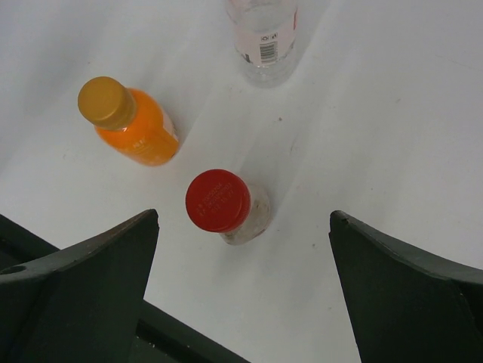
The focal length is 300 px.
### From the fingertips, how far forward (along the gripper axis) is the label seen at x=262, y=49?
7.2 inches.

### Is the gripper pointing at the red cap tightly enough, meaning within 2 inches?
Yes.

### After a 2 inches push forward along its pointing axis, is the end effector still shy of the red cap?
No.

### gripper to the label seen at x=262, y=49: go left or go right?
Right.

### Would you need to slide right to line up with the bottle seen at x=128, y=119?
No.

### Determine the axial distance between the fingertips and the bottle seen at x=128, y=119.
4.6 inches.

